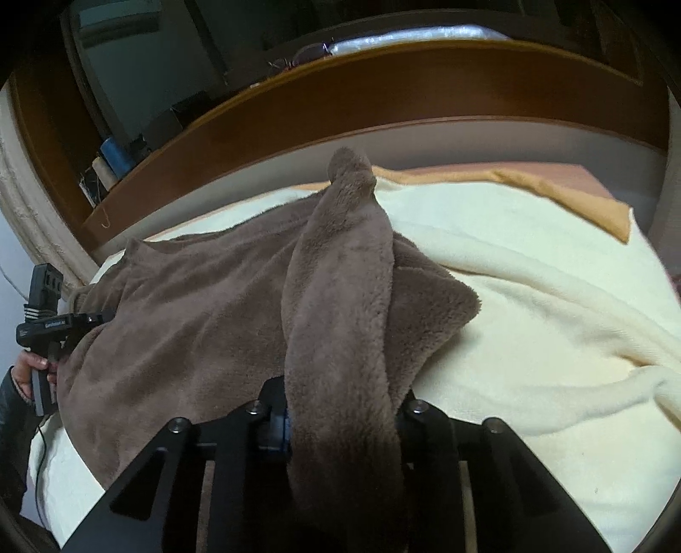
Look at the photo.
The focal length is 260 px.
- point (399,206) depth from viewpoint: 24.0 centimeters
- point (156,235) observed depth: 46.3 centimeters
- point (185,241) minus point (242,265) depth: 7.8 centimeters
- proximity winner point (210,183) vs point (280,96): point (280,96)
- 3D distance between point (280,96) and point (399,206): 21.4 centimeters
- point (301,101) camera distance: 26.5 centimeters
